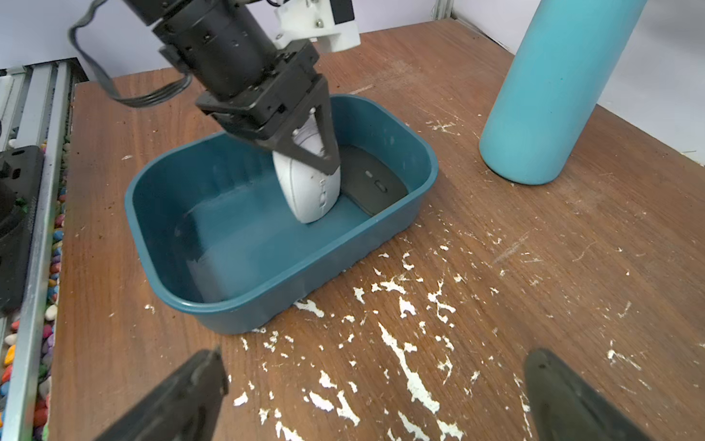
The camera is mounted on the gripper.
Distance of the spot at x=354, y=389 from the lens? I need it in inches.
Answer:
Its depth is about 9.5 in.
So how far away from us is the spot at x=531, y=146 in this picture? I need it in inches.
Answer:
Close to 12.8 in.
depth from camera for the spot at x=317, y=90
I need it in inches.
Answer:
The spot at x=317, y=90 sits about 9.0 in away.
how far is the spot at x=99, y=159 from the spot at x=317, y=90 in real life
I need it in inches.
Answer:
Looks like 11.7 in.
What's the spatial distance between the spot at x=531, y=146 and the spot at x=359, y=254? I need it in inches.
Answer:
About 8.3 in apart.
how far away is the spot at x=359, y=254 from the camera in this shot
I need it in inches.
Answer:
Approximately 11.1 in.
